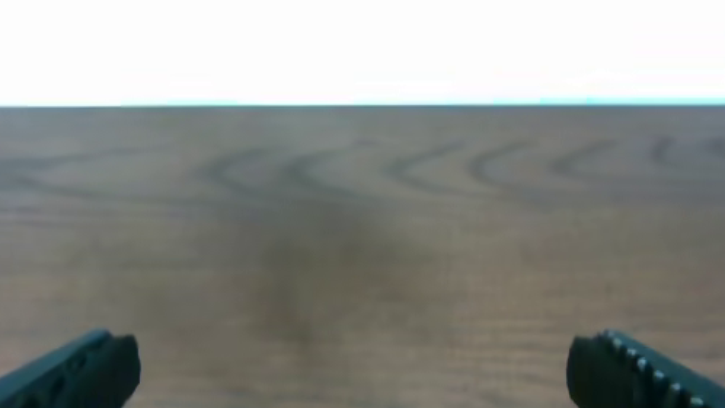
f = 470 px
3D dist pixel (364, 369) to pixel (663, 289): 314 millimetres
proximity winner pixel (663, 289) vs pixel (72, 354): Pixel (72, 354)
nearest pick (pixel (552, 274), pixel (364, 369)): Pixel (364, 369)
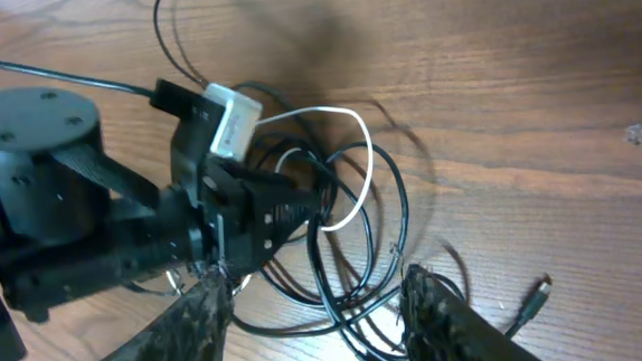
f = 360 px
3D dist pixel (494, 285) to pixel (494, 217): 50 millimetres
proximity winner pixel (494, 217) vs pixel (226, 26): Pixel (494, 217)
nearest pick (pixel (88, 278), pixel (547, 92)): Pixel (88, 278)
